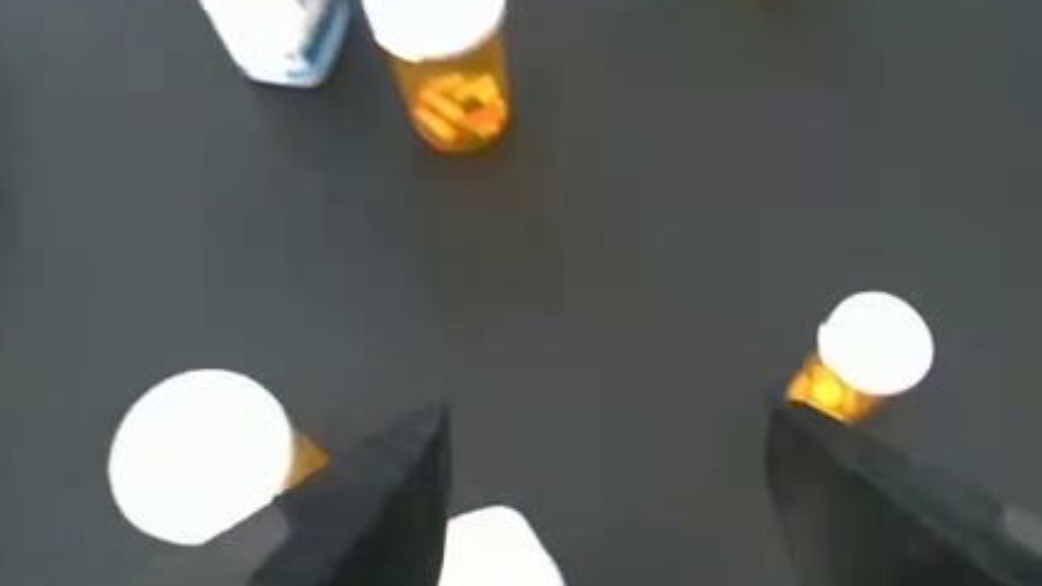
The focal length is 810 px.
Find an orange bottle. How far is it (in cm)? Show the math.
Location: (203, 450)
Edges: (118, 507), (278, 401)
Size in pixels = sqrt((278 - 118)^2 + (507 - 401)^2) = 192 px
Real size: about 4.7 cm
Depth = focal length * real size / size in pixels = 810 * 4.7 / 192 = 19.8 cm
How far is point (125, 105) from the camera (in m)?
0.34
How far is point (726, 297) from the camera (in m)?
0.29
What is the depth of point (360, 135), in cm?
32.7
